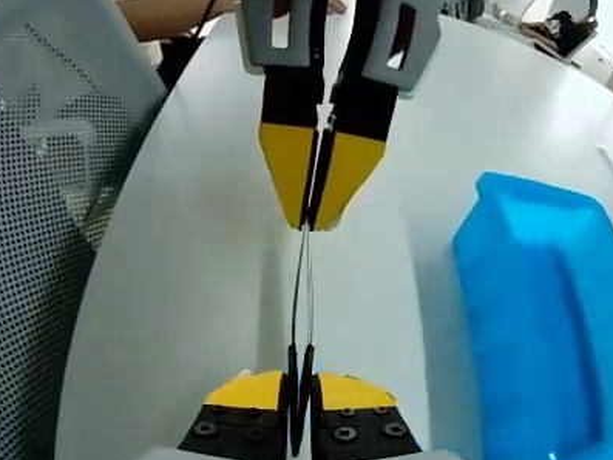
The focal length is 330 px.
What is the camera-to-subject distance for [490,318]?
0.470ft

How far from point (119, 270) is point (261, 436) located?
5.24 inches

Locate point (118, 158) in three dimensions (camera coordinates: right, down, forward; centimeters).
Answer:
(-15.0, -5.7, 22.5)

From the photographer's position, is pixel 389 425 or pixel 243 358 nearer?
pixel 389 425

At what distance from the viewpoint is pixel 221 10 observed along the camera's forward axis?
1.348 ft

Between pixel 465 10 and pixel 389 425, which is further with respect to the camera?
pixel 465 10

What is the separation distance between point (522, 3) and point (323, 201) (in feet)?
12.062

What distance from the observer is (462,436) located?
0.124 metres

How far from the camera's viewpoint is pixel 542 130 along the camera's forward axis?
0.315 m

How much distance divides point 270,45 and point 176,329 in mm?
132

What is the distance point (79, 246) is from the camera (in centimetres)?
18.3

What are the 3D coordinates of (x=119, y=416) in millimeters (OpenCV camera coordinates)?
(-86, 86, 115)

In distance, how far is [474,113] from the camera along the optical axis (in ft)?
0.993

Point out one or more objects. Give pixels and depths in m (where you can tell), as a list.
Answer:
- container (548,360)
- tweezers (304,287): 0.167 m

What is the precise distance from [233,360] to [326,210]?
80 millimetres

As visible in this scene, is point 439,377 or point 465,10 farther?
point 465,10

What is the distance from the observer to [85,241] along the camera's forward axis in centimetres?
19.0

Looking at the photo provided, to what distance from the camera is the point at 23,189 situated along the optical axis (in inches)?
5.62
